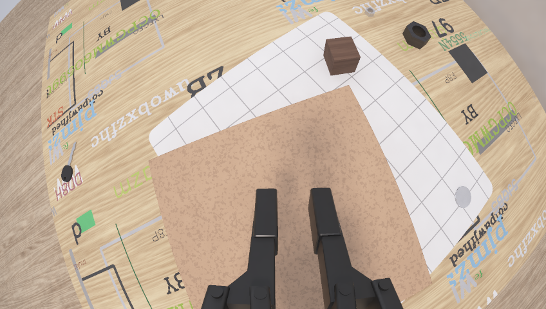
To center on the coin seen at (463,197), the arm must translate right.
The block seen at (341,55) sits 0.183 metres from the gripper's fingertips.
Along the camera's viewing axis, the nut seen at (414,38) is 0.266 metres out.
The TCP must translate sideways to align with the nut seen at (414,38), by 0.171 metres to the right.
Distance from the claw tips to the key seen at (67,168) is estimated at 0.317 metres.
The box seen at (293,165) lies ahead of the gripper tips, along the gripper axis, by 0.078 metres.
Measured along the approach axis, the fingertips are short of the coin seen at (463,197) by 0.065 metres.
